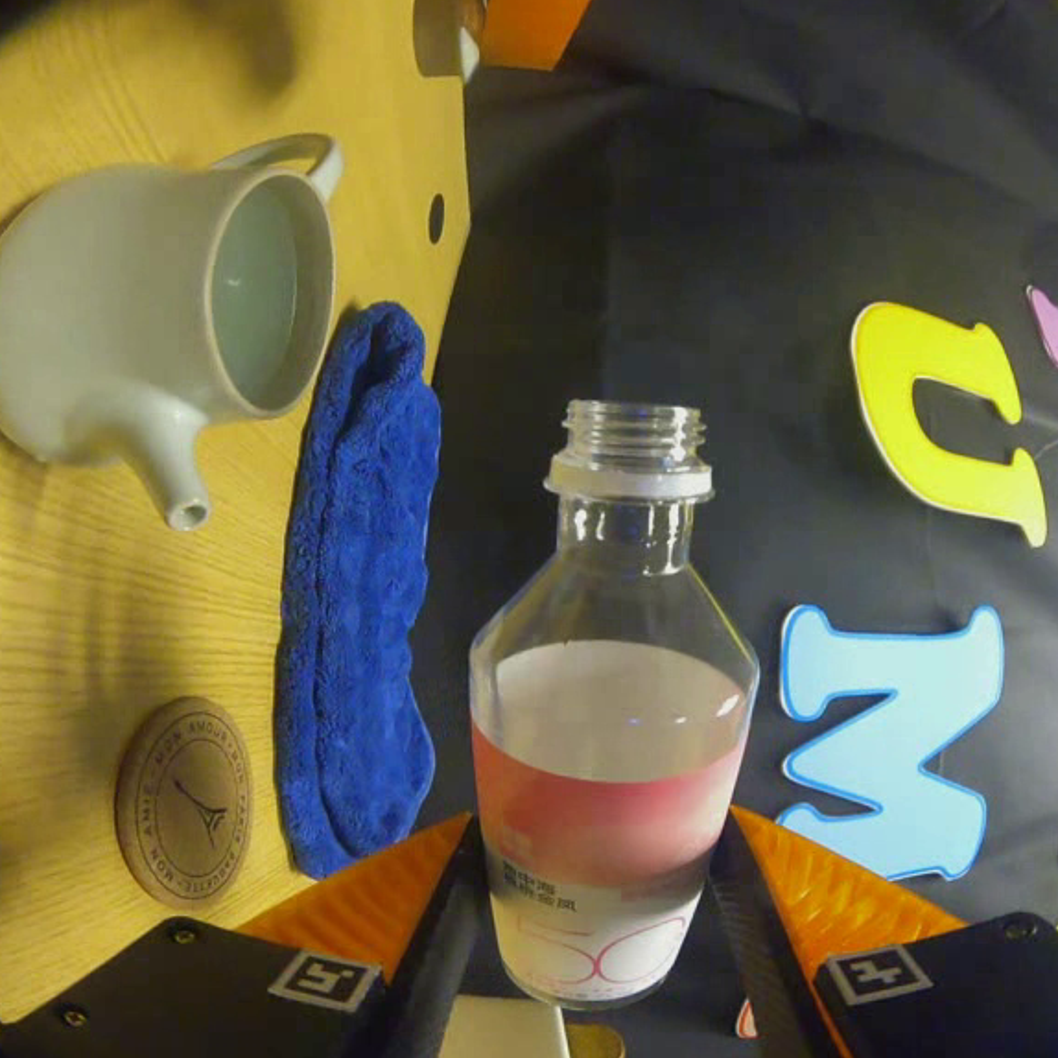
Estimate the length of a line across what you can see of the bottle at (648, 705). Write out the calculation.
Physical size ≈ 5.2 cm
Edges: (470, 705), (751, 705)
Apparent size = 751 − 470 = 281 px
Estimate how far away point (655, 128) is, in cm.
69.5
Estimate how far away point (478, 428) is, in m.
0.55
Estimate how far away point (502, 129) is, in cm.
63.2
